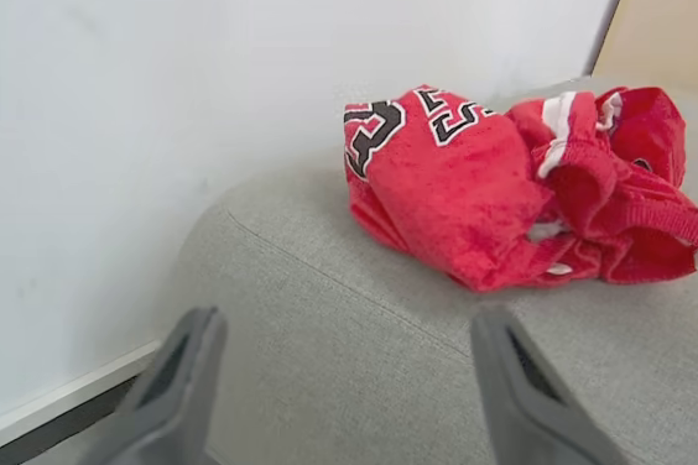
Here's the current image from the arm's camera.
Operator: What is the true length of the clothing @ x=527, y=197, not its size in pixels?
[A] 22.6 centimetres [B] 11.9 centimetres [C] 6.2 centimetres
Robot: A
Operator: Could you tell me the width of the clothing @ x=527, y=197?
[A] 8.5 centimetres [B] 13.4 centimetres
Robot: B
